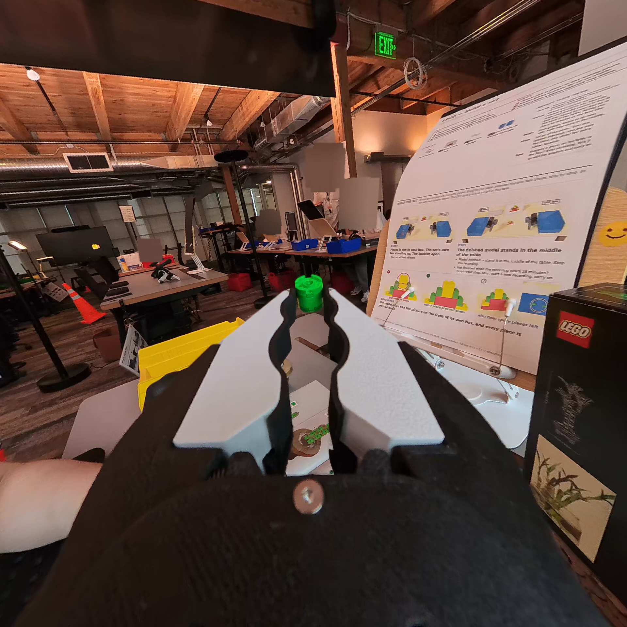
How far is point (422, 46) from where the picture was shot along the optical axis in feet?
12.257

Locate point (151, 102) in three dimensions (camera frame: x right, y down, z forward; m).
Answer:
(-2.898, -3.766, 4.692)

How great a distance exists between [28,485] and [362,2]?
4.879 m

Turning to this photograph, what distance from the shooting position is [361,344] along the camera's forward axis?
3.71 inches

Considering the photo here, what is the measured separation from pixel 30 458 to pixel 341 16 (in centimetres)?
491.9

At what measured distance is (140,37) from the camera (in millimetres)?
2120

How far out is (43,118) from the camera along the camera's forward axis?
4.579 metres

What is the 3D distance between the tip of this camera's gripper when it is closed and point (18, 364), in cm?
449.2

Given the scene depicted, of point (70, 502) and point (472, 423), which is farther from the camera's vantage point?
point (70, 502)

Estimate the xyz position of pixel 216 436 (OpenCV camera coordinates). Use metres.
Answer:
(-0.024, 0.030, 0.065)

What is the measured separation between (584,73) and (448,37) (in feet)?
18.406

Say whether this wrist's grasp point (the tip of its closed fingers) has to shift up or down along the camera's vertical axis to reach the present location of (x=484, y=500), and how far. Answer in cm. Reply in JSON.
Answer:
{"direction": "down", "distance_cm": 5.1}

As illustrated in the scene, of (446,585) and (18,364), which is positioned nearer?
(446,585)

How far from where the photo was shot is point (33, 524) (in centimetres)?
33.8

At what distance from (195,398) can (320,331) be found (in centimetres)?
80.7

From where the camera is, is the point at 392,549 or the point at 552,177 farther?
the point at 552,177

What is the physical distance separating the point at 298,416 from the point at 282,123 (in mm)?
5570

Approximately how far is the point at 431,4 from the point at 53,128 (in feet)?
21.488

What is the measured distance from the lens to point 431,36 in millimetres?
3807

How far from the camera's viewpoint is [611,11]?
2.619 meters

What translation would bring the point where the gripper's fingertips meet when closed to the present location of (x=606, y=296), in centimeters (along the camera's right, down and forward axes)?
(23.0, 0.0, 5.2)

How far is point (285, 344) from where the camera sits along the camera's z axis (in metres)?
0.109

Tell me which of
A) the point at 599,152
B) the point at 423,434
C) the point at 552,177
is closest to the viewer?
the point at 423,434

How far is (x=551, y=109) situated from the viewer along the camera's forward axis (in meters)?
0.328

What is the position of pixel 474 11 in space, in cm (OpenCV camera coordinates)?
(234.4, -438.7, 381.8)

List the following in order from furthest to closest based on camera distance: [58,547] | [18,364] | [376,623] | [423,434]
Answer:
[18,364] > [58,547] > [423,434] > [376,623]

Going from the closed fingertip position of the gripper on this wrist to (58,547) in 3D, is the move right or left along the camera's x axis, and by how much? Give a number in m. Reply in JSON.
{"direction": "left", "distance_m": 0.320}
